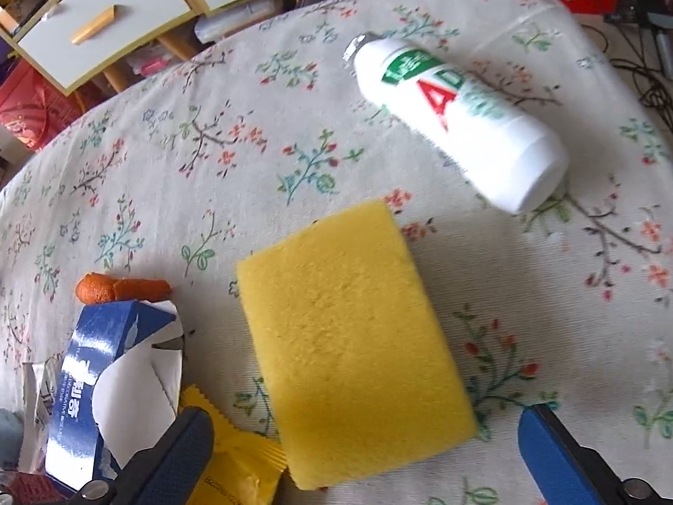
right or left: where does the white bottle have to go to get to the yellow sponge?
left
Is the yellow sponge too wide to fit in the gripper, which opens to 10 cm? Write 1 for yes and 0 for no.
0
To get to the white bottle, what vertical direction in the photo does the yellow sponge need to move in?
up
